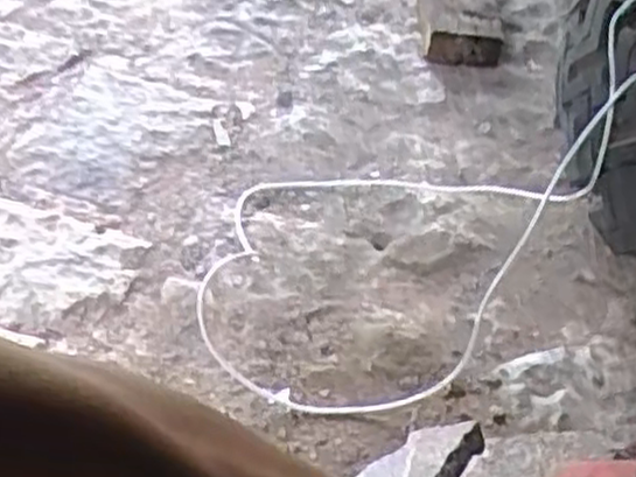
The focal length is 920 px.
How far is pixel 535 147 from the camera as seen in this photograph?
1.07 m

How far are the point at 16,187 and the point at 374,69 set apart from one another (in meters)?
0.47

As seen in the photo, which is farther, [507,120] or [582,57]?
[507,120]

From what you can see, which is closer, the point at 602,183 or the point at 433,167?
the point at 602,183

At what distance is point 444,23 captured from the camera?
3.811ft

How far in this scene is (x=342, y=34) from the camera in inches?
45.83

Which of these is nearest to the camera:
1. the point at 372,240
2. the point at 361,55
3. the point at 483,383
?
the point at 483,383

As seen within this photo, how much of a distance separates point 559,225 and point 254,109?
362 millimetres

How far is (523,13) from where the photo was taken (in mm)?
1209

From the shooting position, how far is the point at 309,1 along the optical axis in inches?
45.17

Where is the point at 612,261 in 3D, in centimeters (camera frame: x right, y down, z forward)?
(30.6, 2.4, 95.0)

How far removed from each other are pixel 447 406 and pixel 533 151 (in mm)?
392

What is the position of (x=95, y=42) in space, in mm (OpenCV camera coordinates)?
(-248, -218, 1040)

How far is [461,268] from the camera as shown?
944mm

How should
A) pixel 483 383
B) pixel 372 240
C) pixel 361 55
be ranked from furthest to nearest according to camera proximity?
pixel 361 55 > pixel 372 240 > pixel 483 383

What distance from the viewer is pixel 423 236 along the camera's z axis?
0.97 m

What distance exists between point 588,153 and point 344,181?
0.27 meters

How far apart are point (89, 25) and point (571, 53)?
52.4cm

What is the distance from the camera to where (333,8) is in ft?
4.01

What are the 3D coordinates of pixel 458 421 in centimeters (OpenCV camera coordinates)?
(11.8, 15.4, 77.1)

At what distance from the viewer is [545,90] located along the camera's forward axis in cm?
110.0

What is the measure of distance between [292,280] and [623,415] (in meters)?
0.33

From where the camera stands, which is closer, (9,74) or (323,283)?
(323,283)
